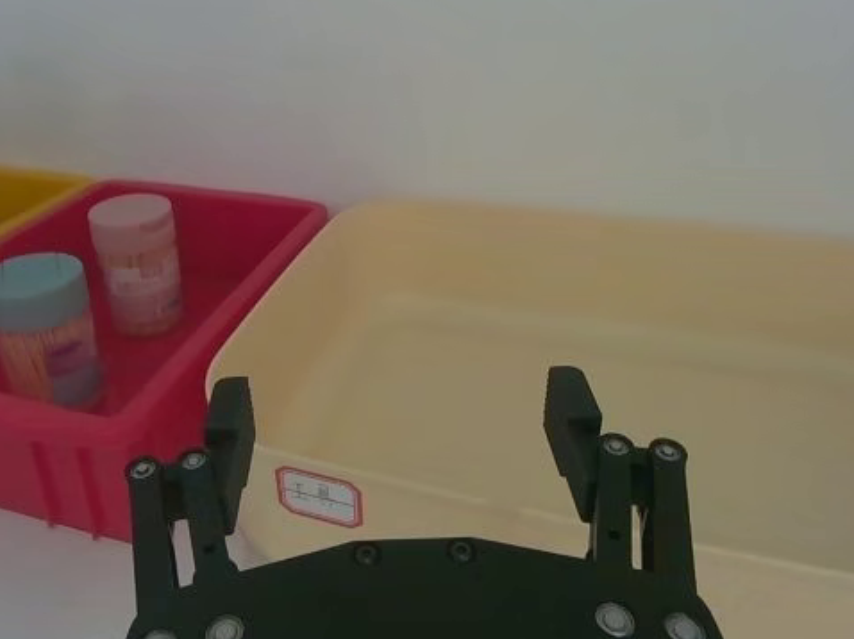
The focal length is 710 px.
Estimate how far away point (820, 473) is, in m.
0.340
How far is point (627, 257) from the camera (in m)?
0.427
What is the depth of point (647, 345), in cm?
43.1
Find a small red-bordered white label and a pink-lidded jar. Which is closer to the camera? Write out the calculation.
Small red-bordered white label: at (309, 495), depth ≈ 23.4 cm
Pink-lidded jar: at (131, 227), depth ≈ 40.8 cm
Depths: 23.4 < 40.8
Closer: small red-bordered white label
